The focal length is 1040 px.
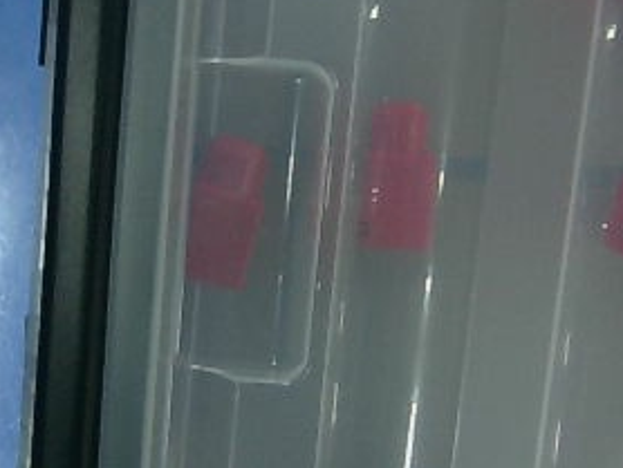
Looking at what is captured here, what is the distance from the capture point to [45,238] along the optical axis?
0.26 metres

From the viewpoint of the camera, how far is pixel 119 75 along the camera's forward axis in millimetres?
250

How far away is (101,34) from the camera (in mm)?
246

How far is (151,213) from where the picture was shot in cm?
26.1

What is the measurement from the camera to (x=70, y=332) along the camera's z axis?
258mm

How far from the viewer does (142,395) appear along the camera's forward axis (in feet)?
0.88

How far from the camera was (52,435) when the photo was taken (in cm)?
26.2

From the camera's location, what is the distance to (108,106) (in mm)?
250

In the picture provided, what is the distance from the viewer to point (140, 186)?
0.848 ft

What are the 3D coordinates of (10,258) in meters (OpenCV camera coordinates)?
(-0.125, 0.010, 0.424)
